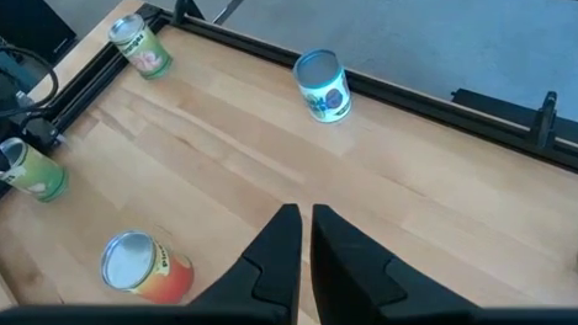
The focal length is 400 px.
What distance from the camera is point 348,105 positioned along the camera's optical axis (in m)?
0.566

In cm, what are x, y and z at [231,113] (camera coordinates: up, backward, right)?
(7.8, -63.4, -9.3)

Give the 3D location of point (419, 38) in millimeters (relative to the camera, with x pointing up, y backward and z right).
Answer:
(528, -1703, 554)

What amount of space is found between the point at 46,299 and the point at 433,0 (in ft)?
6.025

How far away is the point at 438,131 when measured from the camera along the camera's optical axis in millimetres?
517

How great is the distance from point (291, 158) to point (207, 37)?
33.6 centimetres

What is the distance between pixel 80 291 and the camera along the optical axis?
1.812ft

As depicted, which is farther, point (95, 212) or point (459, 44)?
point (459, 44)

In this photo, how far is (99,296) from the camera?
0.540 meters

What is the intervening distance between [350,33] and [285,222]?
186.7cm

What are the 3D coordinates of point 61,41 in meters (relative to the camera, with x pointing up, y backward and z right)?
(0.783, -2.467, -1.471)

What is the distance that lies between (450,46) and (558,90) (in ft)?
1.393

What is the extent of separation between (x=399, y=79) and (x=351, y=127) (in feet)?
3.852

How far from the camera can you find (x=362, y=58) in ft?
5.706

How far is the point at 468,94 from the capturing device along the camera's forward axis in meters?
0.928

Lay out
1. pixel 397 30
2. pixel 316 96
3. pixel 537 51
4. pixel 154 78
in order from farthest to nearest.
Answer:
pixel 397 30
pixel 537 51
pixel 154 78
pixel 316 96

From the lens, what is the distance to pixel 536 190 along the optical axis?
44.9 cm

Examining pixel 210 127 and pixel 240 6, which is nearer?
pixel 210 127

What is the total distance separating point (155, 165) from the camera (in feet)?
2.060

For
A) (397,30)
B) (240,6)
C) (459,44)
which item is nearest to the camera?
(459,44)

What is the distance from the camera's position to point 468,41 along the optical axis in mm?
1630

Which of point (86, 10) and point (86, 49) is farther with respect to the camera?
point (86, 10)

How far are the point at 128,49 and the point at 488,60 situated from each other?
1.387 m
